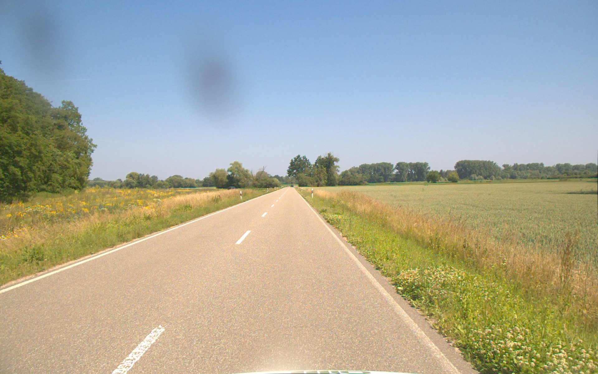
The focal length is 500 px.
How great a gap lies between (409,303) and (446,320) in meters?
0.88

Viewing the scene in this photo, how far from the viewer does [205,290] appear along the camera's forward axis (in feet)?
24.0

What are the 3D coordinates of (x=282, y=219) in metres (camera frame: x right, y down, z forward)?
(-0.99, 1.56, 23.02)

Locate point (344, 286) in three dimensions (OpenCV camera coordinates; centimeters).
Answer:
(63, 151, 774)

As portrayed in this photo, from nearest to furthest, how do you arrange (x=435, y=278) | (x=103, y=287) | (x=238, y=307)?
1. (x=238, y=307)
2. (x=435, y=278)
3. (x=103, y=287)

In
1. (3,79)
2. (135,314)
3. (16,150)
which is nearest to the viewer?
(135,314)

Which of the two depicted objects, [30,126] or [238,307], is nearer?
[238,307]

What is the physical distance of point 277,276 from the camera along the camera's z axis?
28.2 feet

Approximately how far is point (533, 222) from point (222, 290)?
62.1 ft

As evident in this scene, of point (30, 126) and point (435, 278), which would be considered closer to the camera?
point (435, 278)

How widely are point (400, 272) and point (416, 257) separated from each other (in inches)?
19.5

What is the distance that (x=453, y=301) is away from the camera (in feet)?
20.6

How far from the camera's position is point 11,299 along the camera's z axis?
6.89m

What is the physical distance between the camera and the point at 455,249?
441 inches

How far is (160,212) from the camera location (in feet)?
81.4

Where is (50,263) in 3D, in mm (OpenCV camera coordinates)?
(-4946, 1479, 9824)

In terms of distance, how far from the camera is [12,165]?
5484 centimetres

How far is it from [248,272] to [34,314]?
3.72 metres

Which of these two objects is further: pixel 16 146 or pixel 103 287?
pixel 16 146

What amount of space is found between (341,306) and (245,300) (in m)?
1.31

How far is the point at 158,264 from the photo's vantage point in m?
9.83

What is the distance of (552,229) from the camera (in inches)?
735

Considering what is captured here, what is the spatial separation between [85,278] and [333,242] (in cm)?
722
